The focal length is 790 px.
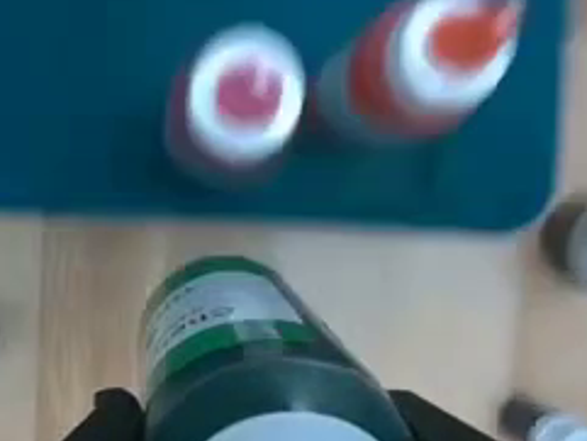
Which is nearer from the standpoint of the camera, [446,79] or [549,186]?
[446,79]

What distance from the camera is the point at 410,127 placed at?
21.5 centimetres

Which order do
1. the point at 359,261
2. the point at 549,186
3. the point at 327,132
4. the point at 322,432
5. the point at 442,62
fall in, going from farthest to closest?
the point at 359,261 → the point at 327,132 → the point at 549,186 → the point at 442,62 → the point at 322,432

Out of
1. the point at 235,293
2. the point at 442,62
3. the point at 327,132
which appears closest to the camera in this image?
the point at 235,293

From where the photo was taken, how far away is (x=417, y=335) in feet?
0.978

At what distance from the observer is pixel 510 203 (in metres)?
0.247

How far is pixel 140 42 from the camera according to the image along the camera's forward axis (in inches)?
10.94

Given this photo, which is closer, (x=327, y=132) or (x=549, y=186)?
(x=549, y=186)

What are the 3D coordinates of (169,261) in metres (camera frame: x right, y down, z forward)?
(-0.045, 0.015, 0.280)

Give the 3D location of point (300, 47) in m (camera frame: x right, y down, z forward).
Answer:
(0.001, -0.061, 0.289)

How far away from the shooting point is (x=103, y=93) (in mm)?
275

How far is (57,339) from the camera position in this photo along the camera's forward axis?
27.2cm

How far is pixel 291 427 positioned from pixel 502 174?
0.649 ft

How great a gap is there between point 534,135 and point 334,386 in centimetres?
17.9

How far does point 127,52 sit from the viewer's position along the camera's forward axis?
277mm

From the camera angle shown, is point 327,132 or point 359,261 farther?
point 359,261

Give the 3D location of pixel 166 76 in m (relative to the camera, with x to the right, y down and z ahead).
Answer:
(-0.046, -0.050, 0.280)

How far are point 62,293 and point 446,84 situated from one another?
0.501 ft

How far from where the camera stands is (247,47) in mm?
187

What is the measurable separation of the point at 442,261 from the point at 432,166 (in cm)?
3.5

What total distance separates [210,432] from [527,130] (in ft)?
0.633

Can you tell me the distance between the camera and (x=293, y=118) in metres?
0.191

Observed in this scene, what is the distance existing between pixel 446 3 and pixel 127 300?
148 mm
